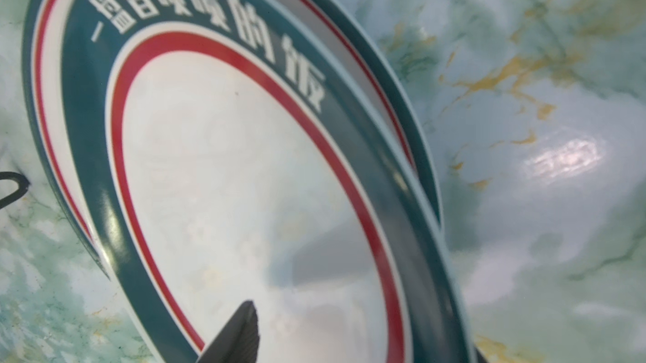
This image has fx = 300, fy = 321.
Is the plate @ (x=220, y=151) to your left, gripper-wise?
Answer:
Yep
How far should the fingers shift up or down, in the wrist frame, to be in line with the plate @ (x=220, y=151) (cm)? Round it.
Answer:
Seen from the wrist camera, the plate @ (x=220, y=151) sits off the gripper axis vertically, at 3 cm up.
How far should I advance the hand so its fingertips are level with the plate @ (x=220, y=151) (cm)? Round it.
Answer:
The forward distance from the fingertips along the gripper's pointing direction to the plate @ (x=220, y=151) is 4 cm.
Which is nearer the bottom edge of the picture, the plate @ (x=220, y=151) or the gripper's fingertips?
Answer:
The gripper's fingertips are nearer the bottom of the picture than the plate @ (x=220, y=151).
